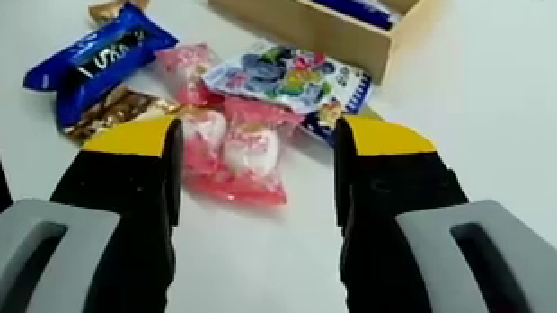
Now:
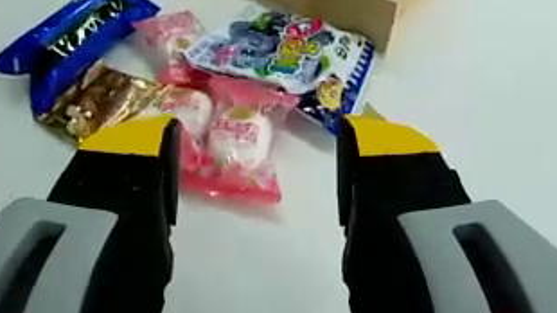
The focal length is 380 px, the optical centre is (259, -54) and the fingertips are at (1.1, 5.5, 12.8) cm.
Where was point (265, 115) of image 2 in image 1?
[273, 130]
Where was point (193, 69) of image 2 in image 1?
[209, 92]
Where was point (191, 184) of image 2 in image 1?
[206, 188]
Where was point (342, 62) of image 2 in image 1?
[342, 88]
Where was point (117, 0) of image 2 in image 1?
[139, 31]
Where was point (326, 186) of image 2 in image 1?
[326, 194]
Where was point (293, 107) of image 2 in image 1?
[298, 124]
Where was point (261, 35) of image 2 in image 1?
[270, 65]
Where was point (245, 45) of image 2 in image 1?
[255, 73]
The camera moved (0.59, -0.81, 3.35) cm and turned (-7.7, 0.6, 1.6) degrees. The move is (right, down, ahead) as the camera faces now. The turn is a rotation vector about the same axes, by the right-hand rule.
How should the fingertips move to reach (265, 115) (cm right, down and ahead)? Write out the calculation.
Match in image 1: (273, 130)
Lens distortion: too large to triangulate
Depth ≈ 18.1 cm
Right of the camera ≈ 0.3 cm
Down from the camera ≈ 8.7 cm
Offset = (right, down, depth) - fingertips = (0.3, 8.7, 18.1) - (1.1, 5.5, 12.8) = (-0.8, 3.2, 5.3) cm
Would closing now pinch that exact spot? no
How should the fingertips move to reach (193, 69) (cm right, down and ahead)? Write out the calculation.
Match in image 1: (209, 92)
Lens distortion: too large to triangulate
Depth ≈ 21.4 cm
Right of the camera ≈ -3.9 cm
Down from the camera ≈ 7.3 cm
Offset = (right, down, depth) - fingertips = (-3.9, 7.3, 21.4) - (1.1, 5.5, 12.8) = (-5.0, 1.8, 8.6) cm
Would closing now pinch that exact spot? no
